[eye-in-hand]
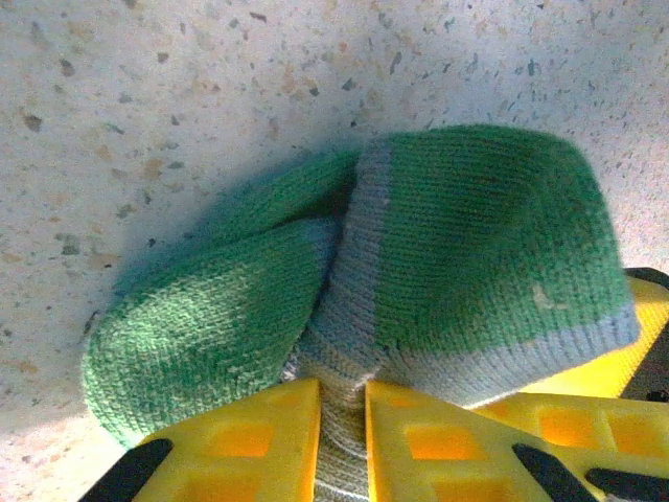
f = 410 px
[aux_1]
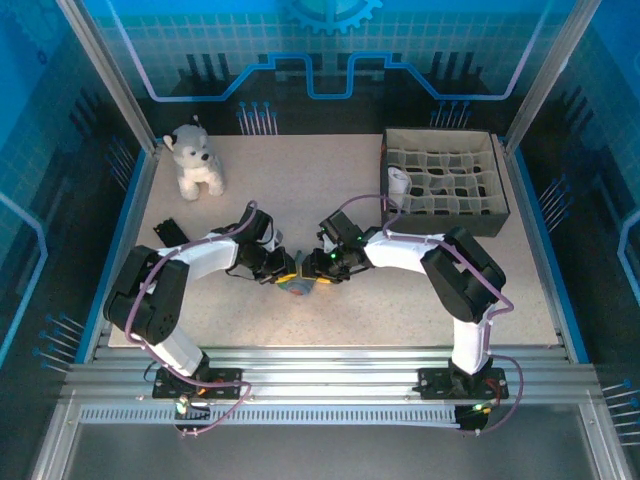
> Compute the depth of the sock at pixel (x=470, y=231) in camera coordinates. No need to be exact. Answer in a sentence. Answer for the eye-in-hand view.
The sock at pixel (x=470, y=231) has a depth from the camera of 7 centimeters.
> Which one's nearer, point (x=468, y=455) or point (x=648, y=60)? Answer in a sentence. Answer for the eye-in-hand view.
Looking at point (x=468, y=455) and point (x=648, y=60), what sits nearer the lens is point (x=468, y=455).
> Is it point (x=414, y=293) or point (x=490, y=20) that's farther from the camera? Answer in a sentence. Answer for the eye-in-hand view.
When point (x=414, y=293) and point (x=490, y=20) are compared by camera distance, the farther is point (x=490, y=20).
